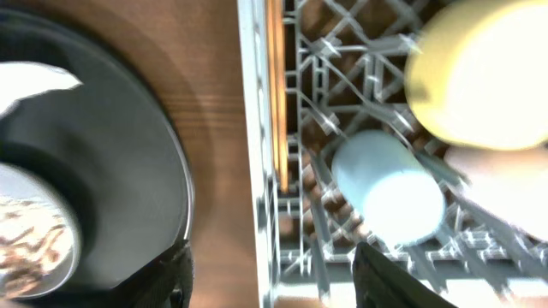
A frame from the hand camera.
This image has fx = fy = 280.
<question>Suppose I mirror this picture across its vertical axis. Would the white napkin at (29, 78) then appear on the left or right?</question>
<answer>right</answer>
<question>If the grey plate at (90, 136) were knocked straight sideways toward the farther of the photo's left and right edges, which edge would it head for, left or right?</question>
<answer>right</answer>
